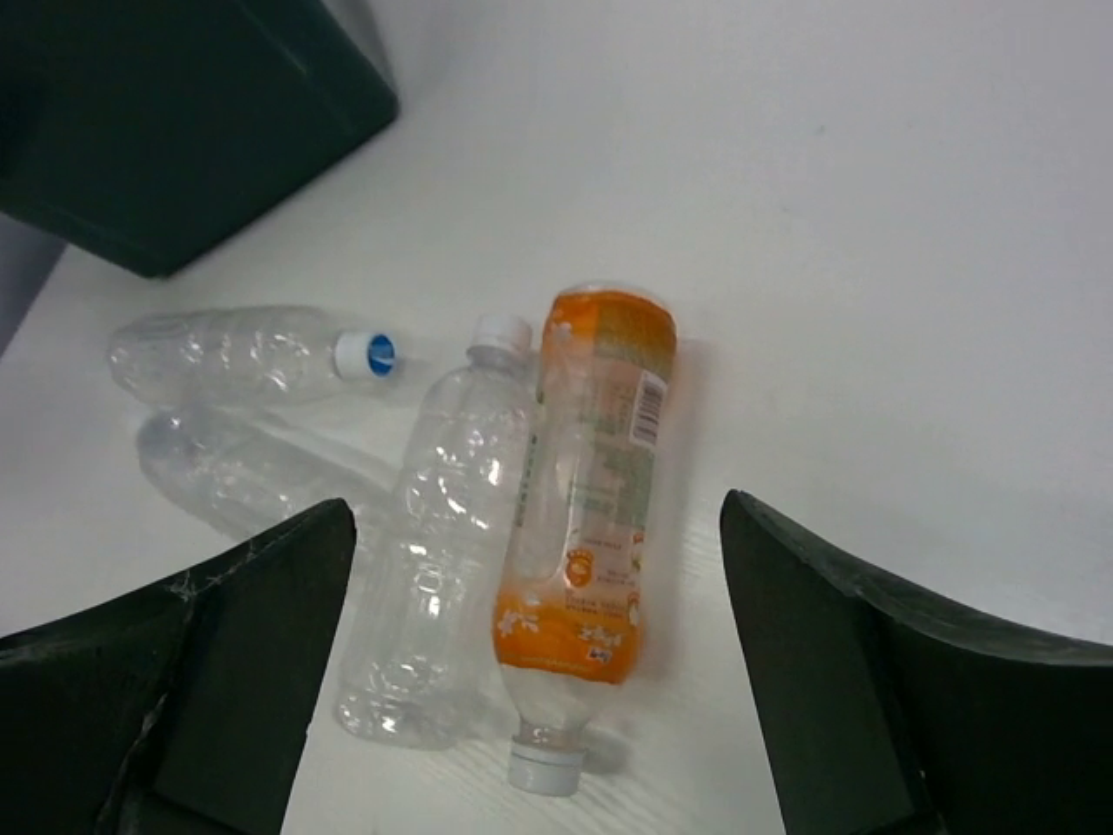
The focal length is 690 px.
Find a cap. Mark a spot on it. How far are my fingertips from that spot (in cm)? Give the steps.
Where the fingertips would meet: at (535, 511), depth ≈ 14.9 cm
Cap: at (539, 769), depth ≈ 27.0 cm
Ahead = object depth - fingertip depth = 27.0 - 14.9 = 12.1 cm
Right of the fingertips ≈ -0.3 cm
Down from the fingertips ≈ 11.8 cm
Total distance = √(ahead² + right² + down²) = √(12.1² + (-0.3)² + 11.8²) = 16.9 cm
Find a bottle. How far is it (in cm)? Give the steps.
Location: (419, 647)
Edge pixels: (393, 744), (517, 318)
Span in the image = √((517 - 393)² + (744 - 318)²) = 444 px
Real span ≈ 20.9 cm
Distance from the camera = focal length × real span / span in the image = 690 × 20.9 / 444 = 32.5 cm
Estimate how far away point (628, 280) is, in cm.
38.1
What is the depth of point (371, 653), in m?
0.318
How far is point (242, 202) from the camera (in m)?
0.511
